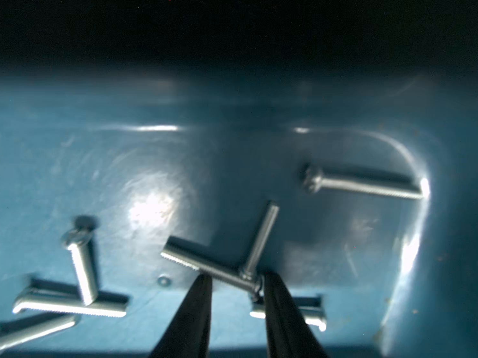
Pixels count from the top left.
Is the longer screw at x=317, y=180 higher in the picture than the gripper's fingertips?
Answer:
Yep.
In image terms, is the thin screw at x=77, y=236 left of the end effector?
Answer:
yep
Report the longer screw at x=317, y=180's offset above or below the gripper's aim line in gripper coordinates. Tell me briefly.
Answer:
Shift 4.6 cm up.
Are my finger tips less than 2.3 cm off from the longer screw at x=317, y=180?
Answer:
nope
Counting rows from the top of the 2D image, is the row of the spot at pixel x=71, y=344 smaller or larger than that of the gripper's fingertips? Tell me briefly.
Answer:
The row number is larger for the spot at pixel x=71, y=344.
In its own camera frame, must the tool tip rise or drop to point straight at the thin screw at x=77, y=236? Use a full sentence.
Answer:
Aiming the end effector at the thin screw at x=77, y=236 requires, in the camera image, a move up.
